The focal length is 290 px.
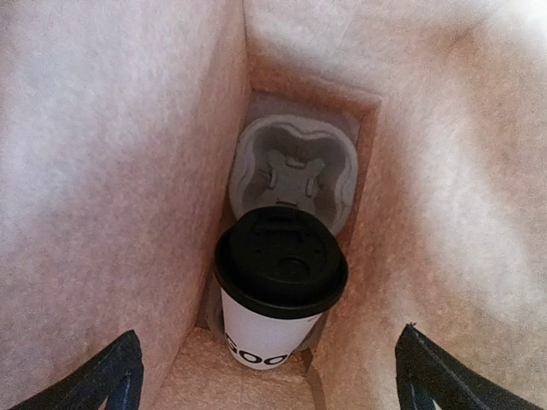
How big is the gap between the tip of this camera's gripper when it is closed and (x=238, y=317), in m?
0.08

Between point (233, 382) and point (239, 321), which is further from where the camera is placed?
point (233, 382)

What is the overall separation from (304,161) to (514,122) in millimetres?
173

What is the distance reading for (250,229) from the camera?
184 mm

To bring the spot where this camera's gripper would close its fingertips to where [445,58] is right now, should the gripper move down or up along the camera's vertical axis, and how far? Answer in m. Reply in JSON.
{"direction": "up", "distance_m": 0.131}

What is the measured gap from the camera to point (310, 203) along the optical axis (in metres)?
0.25

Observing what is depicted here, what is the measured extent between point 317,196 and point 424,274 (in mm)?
127

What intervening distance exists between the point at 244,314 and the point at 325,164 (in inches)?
5.42

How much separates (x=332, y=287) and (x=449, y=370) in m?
0.11

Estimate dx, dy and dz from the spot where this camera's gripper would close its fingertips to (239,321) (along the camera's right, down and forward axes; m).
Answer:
(-0.018, 0.022, 0.079)

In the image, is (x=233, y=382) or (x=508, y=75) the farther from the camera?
(x=233, y=382)

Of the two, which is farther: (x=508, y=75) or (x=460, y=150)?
(x=460, y=150)

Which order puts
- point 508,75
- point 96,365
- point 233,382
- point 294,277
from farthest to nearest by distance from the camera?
point 233,382
point 294,277
point 508,75
point 96,365

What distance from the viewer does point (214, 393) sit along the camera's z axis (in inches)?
7.08

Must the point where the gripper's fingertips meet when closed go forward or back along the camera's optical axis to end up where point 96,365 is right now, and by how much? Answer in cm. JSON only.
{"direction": "back", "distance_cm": 2.7}

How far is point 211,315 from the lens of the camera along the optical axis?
23.6 cm

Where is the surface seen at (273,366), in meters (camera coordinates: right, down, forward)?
(0.005, 0.124, 0.201)

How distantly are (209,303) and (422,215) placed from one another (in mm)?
178

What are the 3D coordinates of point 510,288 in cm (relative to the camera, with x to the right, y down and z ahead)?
(8.8, 3.1, 7.8)

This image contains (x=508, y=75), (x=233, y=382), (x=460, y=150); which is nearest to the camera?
(x=508, y=75)

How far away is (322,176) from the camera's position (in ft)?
0.80

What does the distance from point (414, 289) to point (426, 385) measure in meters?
0.07

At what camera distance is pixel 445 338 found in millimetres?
103

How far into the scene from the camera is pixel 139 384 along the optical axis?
8.7 centimetres

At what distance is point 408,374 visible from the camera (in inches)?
3.25

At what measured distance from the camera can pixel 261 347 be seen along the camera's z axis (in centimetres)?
18.1

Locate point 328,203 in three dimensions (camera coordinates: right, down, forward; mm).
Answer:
(51, 1, 238)
